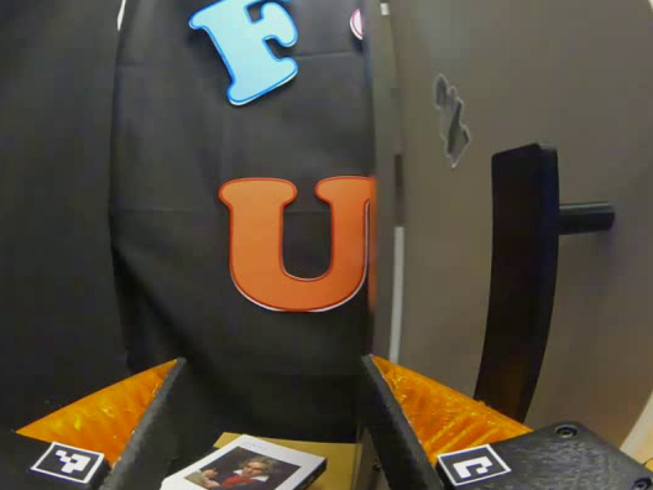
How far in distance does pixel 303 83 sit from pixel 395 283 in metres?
0.66

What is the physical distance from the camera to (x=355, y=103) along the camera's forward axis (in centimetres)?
79.8

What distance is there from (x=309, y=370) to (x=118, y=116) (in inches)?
29.69

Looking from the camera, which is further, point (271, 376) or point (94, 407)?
point (271, 376)

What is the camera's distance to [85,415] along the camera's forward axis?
0.09 meters

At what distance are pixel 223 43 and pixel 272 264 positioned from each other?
23.57 inches

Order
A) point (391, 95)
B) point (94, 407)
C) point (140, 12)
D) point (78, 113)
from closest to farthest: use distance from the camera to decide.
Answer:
point (94, 407)
point (391, 95)
point (78, 113)
point (140, 12)

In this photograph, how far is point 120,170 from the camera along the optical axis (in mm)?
743

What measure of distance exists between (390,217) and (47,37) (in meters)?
0.75

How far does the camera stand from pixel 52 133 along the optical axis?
1.912ft

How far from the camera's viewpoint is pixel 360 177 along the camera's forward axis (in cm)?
79.4

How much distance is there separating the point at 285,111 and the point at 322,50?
0.19 metres

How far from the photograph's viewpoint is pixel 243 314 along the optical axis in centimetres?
79.8

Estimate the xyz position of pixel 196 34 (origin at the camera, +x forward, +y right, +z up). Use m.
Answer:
(0.797, -0.313, 0.579)

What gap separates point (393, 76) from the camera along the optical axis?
0.30 m

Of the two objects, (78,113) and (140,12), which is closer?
(78,113)

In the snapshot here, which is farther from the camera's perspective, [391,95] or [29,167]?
[29,167]

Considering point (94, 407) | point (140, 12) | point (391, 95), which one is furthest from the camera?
point (140, 12)

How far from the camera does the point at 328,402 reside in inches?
32.23

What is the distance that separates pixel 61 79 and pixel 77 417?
0.78 metres

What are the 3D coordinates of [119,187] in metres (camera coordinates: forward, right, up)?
(0.741, -0.435, 0.128)

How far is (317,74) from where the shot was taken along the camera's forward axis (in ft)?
2.62

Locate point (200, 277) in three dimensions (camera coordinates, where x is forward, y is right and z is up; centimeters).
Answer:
(78.9, -25.8, -8.2)
